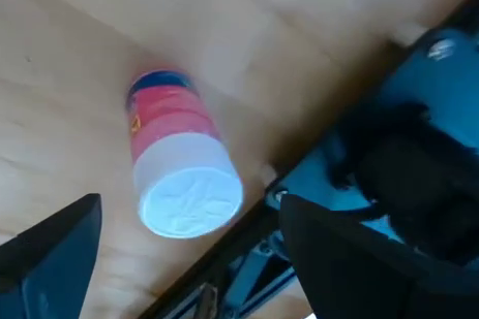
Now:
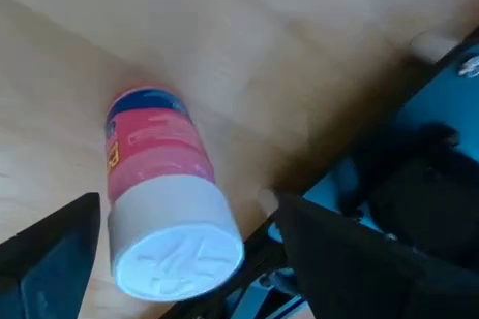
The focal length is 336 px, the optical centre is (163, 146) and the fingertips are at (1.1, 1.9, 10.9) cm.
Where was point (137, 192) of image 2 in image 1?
[155, 148]
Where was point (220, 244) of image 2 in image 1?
[224, 185]
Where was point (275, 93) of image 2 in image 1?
[271, 76]
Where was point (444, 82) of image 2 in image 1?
[416, 63]
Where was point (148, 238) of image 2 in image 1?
[168, 180]
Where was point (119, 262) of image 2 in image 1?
[143, 200]
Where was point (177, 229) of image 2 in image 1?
[189, 171]
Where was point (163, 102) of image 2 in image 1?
[176, 80]
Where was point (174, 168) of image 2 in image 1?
[185, 128]
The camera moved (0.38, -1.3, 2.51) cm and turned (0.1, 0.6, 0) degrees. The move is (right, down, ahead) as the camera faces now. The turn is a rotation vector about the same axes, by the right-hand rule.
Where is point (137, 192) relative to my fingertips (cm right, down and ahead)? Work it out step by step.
Match in image 1: (155, 148)
Lens distortion: small
With the camera's turn undone = (155, 148) rotated by (-0.1, -0.6, 0) degrees = (151, 149)
Parallax in y = 149 − 192 = -43 px
Pixels from centre = 149 − 146 = 3 px
Depth = (focal length × move down − pixels from centre × move ahead) ÷ parallax = (336 × (-1.3) − 3 × 2.51) ÷ (-43) = (-436.8 − 7.53) ÷ (-43) = -444.33 ÷ (-43) = 10.3 cm
Right of the camera = (x − centre x) × depth ÷ focal length = (137 − 163) × 10.3 ÷ 336 = -0.8 cm
Down from the camera = (y − centre y) × depth ÷ focal length = (192 − 146) × 10.3 ÷ 336 = 1.4 cm
Offset = (right, down, depth) − fingertips = (-0.8, 1.4, 10.3) − (1.1, 1.9, 10.9) = (-1.9, -0.5, -0.6) cm
Between the fingers? yes
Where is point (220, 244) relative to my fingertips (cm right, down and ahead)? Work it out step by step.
Match in image 1: (224, 185)
Lens distortion: small
With the camera's turn undone = (224, 185) rotated by (-0.1, -0.6, 0) degrees = (220, 186)
Parallax in y = 186 − 244 = -58 px
Pixels from centre = 186 − 146 = 40 px
Depth = (focal length × move down − pixels from centre × move ahead) ÷ parallax = (336 × (-1.3) − 40 × 2.51) ÷ (-58) = (-436.8 − 100.4) ÷ (-58) = -537.2 ÷ (-58) = 9.3 cm
Right of the camera = (x − centre x) × depth ÷ focal length = (220 − 163) × 9.3 ÷ 336 = 1.6 cm
Down from the camera = (y − centre y) × depth ÷ focal length = (244 − 146) × 9.3 ÷ 336 = 2.7 cm
Offset = (right, down, depth) − fingertips = (1.6, 2.7, 9.3) − (1.1, 1.9, 10.9) = (0.5, 0.8, -1.6) cm
Between the fingers? yes
